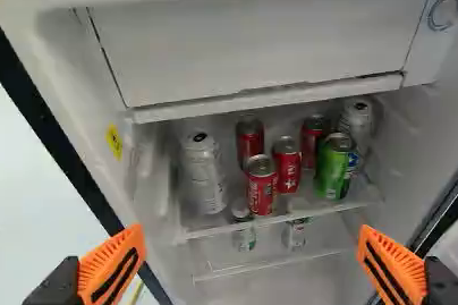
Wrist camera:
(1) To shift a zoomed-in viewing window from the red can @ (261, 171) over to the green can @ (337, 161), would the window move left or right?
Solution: Right
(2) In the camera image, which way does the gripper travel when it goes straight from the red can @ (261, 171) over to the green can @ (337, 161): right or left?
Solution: Right
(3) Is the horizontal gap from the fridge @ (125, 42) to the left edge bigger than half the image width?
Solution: No
